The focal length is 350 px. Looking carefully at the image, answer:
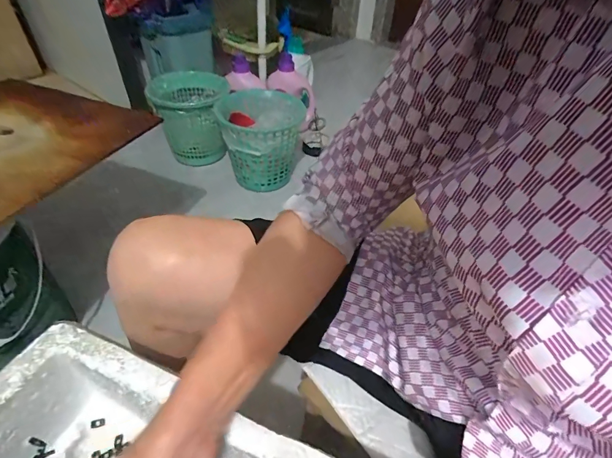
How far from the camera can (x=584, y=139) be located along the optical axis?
151 mm

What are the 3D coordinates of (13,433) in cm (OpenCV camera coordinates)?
(-27.8, 19.5, 33.5)

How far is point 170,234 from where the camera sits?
34.2 cm

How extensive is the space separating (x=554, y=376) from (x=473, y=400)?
134 mm

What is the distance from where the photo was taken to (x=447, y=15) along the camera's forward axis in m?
0.213

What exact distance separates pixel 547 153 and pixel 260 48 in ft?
4.134

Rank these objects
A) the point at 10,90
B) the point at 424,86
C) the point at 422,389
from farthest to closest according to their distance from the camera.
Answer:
the point at 10,90 > the point at 422,389 > the point at 424,86

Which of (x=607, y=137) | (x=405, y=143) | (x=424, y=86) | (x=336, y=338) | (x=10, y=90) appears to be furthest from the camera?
(x=10, y=90)

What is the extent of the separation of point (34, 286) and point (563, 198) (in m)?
0.687

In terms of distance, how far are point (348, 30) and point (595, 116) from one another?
187.7 centimetres

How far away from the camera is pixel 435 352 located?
0.993ft

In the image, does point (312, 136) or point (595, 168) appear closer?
point (595, 168)

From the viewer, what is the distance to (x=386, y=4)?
6.367ft

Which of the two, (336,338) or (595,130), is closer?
(595,130)

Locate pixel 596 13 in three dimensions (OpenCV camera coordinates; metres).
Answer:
(0.132, -0.098, 0.161)

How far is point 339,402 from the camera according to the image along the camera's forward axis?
443mm

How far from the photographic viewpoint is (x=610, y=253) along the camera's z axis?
0.156m

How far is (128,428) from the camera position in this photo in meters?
0.406

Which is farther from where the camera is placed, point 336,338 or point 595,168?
point 336,338

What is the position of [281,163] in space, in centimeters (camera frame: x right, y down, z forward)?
(-7.1, -19.2, 103.9)

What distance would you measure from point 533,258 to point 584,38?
0.106 m

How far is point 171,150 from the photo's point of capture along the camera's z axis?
3.467ft
